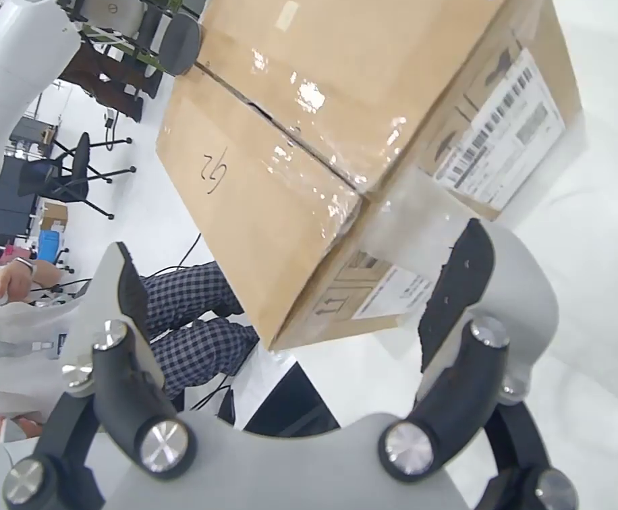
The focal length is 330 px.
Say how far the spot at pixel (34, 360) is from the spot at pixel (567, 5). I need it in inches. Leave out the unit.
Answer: 44.0
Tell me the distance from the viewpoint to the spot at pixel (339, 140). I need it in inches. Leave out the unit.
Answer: 6.9
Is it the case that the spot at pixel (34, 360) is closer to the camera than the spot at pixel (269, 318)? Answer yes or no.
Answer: no
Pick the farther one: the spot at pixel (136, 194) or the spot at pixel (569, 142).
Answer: spot at pixel (136, 194)
